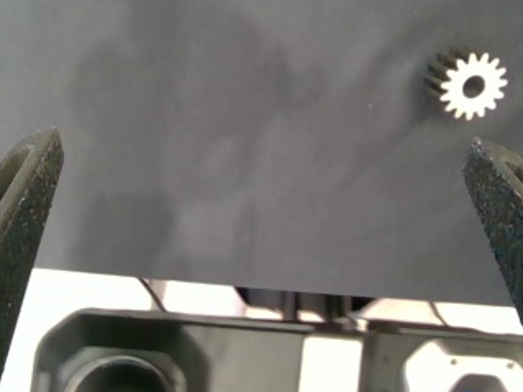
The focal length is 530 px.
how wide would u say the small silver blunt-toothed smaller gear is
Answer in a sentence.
I'd put it at 4.7 cm.
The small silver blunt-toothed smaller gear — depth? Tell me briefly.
About 33.4 cm from the camera.
